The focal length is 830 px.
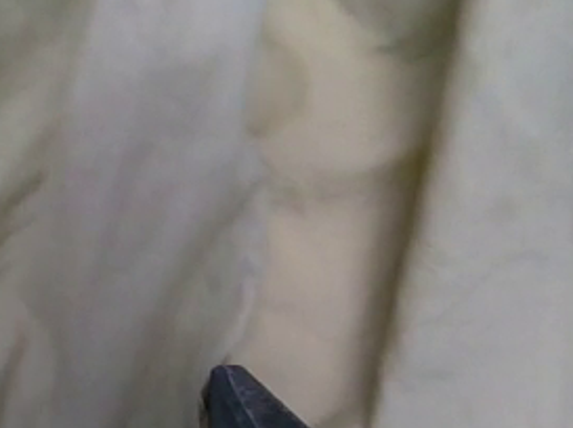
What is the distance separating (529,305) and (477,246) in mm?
19

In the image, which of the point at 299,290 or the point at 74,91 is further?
the point at 299,290

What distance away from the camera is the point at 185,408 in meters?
0.16

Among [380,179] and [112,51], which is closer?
[112,51]

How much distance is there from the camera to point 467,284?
16.3 centimetres

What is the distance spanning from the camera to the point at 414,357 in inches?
6.60

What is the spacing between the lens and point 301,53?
0.533 ft

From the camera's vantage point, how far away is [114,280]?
14.7 cm

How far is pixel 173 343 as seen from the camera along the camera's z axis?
0.503 ft

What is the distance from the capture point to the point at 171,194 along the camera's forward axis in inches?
5.58

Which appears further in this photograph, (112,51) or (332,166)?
(332,166)

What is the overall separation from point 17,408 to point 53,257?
0.03 metres

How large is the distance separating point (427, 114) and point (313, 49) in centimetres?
2.4

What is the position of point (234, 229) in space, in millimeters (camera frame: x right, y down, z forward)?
(-10, 3, 150)

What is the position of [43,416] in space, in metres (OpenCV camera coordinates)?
(-0.048, 0.041, 0.158)

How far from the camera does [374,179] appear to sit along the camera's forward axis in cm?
16.7

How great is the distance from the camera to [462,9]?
0.476ft

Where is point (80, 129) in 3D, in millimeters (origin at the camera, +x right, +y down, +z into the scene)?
(-35, -14, 137)

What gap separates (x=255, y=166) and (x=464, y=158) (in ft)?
0.12

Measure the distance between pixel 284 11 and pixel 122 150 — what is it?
4.4cm

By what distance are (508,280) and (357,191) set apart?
3.2 centimetres
